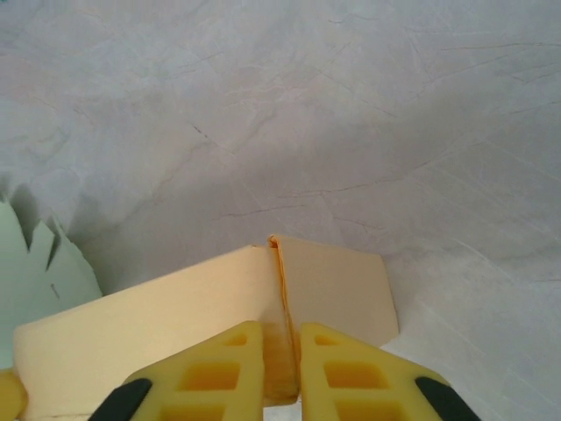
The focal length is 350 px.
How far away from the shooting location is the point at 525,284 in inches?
5.74

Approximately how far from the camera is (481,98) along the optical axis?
0.539 ft

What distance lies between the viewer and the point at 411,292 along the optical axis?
169 millimetres

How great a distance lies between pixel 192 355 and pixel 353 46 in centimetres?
19.5

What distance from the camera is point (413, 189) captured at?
0.17m

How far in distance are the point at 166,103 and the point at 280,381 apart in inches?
10.13

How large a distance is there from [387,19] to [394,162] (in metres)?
0.08

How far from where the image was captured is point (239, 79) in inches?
9.74

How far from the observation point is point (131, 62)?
0.32 meters

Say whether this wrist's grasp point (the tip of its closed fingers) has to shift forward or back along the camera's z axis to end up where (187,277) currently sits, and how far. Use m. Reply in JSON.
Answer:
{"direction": "forward", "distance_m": 0.020}

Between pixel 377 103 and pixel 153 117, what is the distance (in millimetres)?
191

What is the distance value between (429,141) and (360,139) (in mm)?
36

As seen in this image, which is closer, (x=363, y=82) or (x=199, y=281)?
(x=199, y=281)

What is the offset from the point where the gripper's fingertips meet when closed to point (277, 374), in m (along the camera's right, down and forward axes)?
(-0.001, 0.007, -0.004)

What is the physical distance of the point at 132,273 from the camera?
279 mm

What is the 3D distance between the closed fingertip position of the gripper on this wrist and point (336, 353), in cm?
2.4

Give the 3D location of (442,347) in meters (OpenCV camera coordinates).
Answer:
(0.077, 0.063, 0.159)

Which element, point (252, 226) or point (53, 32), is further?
point (53, 32)

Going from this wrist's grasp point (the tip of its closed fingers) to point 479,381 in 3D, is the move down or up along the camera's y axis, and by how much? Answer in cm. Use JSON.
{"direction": "down", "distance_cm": 4.0}

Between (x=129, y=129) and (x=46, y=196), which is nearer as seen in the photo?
(x=129, y=129)

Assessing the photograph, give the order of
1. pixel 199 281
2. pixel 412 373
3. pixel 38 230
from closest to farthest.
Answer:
pixel 412 373 < pixel 199 281 < pixel 38 230

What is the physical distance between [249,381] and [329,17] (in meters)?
0.22

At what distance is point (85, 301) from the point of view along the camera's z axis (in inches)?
12.11

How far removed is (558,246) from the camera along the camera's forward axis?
0.465ft

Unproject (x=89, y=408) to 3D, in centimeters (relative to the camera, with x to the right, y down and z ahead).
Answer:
(-7.2, 7.5, 13.1)

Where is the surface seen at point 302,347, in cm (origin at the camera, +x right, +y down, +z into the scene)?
(0.6, 3.0, 7.5)

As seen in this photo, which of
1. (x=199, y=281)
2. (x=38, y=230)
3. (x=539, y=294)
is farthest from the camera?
(x=38, y=230)
